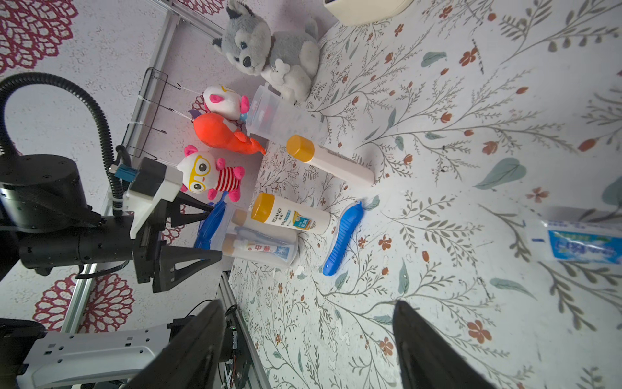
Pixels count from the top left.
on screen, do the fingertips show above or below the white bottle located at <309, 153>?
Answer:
below
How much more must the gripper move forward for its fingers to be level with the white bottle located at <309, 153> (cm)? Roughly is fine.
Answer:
17
